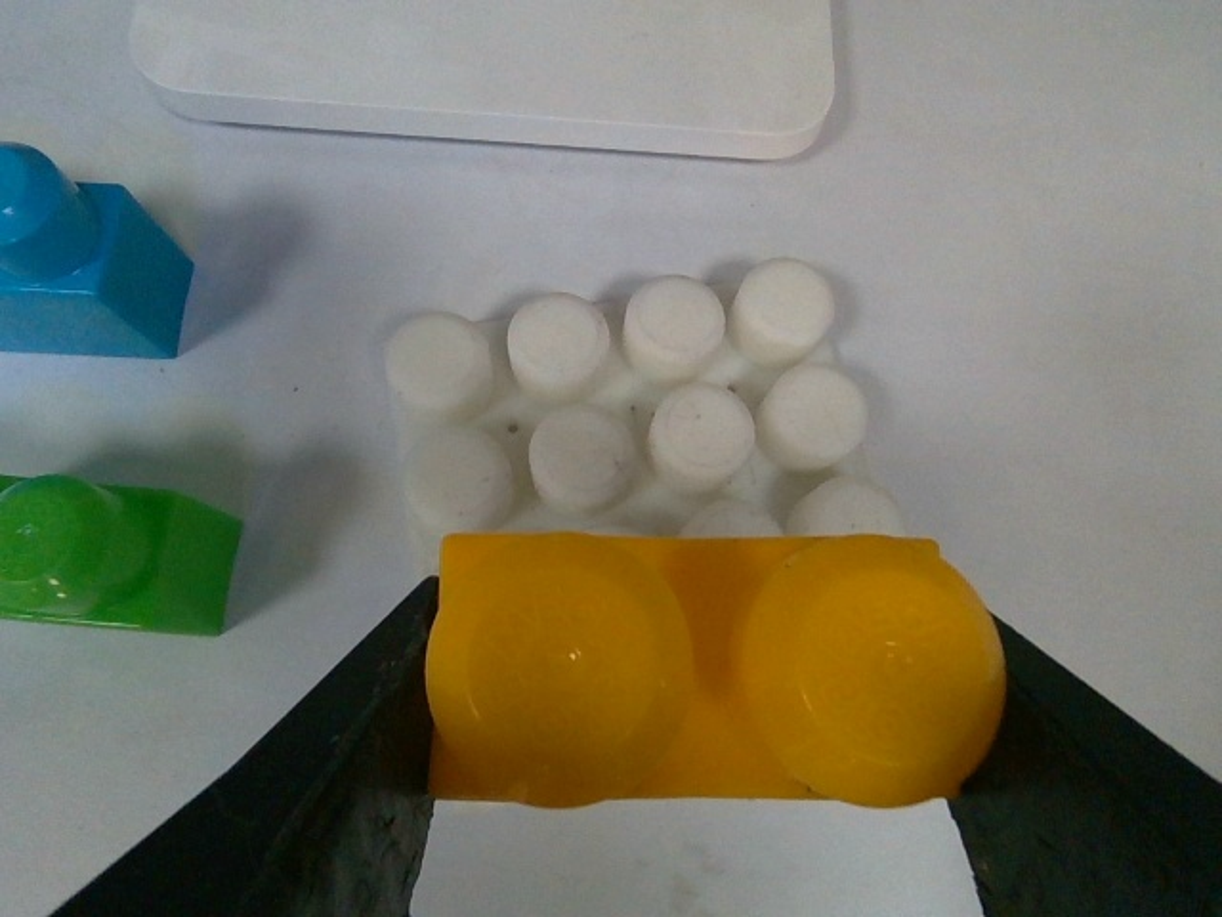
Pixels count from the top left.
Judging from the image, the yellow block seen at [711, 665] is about 2 in long.
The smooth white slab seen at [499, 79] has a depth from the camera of 9 in.
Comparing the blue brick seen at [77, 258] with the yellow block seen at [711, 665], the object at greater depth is the blue brick.
